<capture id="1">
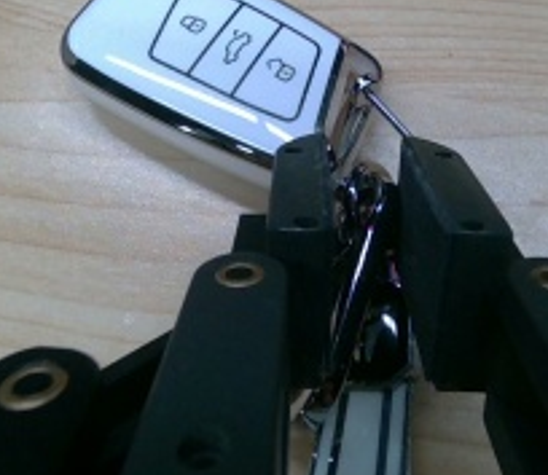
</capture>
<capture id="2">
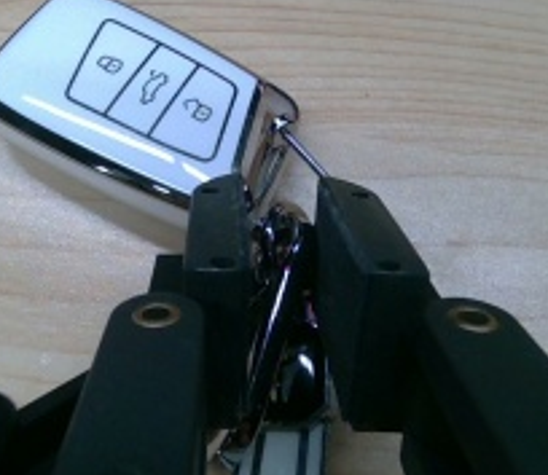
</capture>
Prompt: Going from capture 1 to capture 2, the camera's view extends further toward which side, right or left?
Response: right

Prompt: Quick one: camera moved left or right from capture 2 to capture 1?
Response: left

